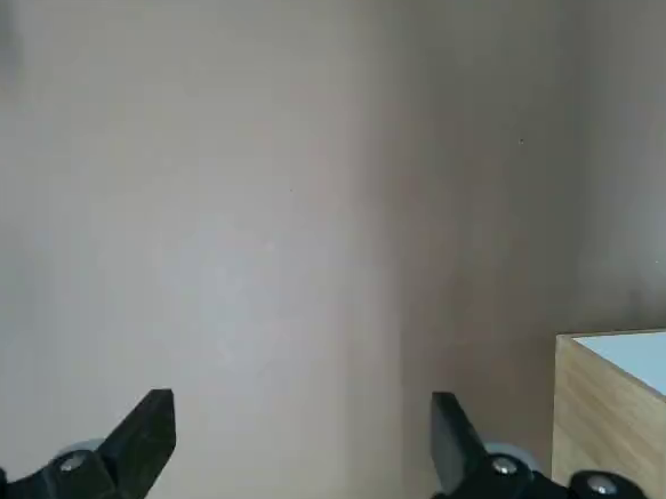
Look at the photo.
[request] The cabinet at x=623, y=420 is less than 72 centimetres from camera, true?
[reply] yes
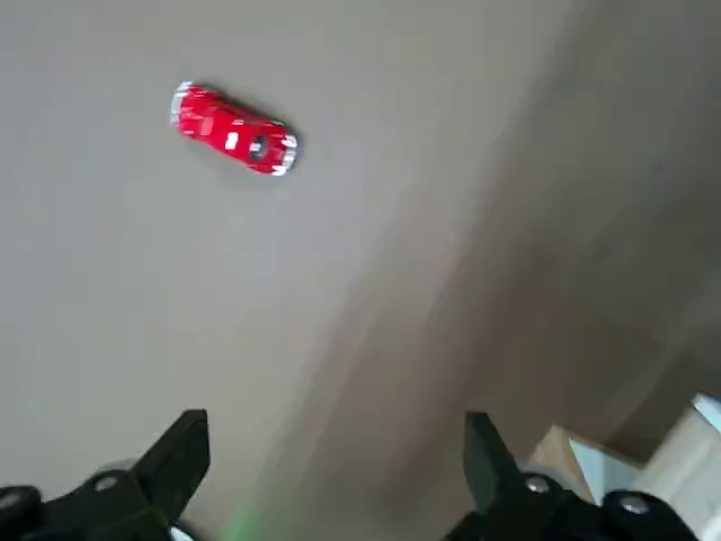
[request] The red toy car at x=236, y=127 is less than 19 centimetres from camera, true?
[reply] no
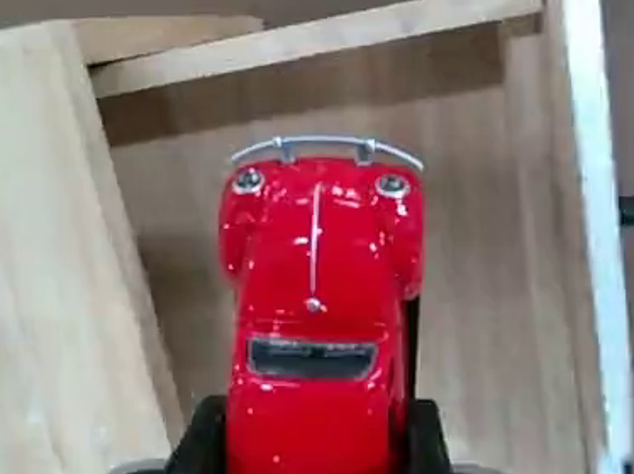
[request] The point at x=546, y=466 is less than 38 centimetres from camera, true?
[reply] yes
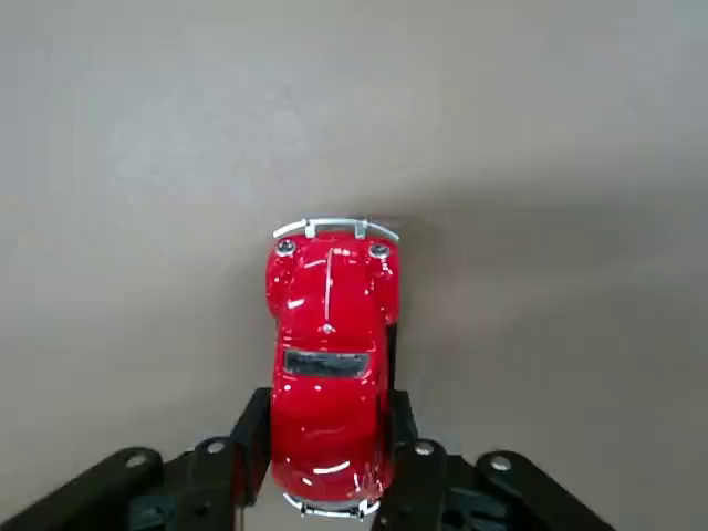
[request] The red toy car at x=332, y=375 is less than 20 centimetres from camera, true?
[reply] yes
